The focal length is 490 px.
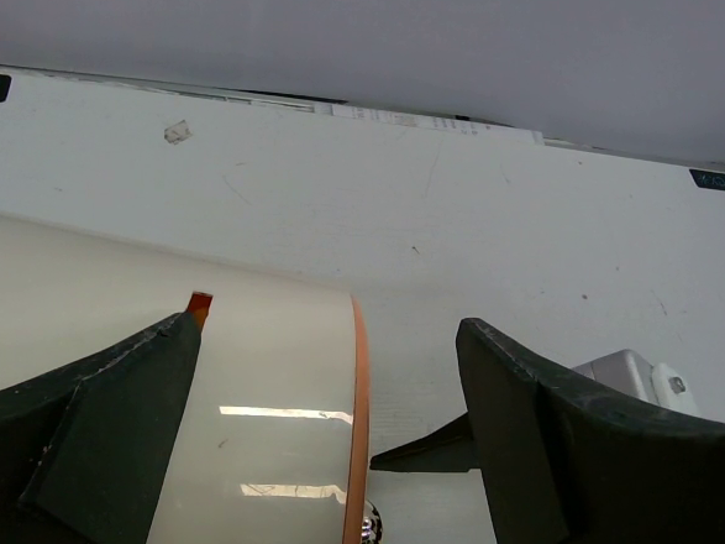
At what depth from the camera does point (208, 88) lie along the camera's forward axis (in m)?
0.524

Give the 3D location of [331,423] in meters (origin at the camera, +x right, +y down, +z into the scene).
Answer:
(-0.009, 0.046, 0.148)

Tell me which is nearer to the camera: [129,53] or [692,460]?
[692,460]

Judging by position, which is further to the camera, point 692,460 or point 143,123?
point 143,123

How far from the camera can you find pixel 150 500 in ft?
0.377

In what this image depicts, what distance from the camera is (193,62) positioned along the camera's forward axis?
0.503 m

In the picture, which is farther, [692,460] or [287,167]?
[287,167]

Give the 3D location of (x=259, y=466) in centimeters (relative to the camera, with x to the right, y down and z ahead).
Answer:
(-2.9, 5.4, 13.4)

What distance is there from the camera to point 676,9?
0.526 m

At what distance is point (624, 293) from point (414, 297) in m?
0.270

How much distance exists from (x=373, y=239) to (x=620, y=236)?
13.11 inches

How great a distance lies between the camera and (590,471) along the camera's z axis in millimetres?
70

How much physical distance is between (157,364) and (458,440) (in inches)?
7.37

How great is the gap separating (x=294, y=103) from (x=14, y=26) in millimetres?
276

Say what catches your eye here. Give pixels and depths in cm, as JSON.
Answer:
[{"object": "container", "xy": [267, 393], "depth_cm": 14.7}]

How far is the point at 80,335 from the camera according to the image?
13.7 cm

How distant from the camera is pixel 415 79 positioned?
1.868ft

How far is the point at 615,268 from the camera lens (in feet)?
1.921
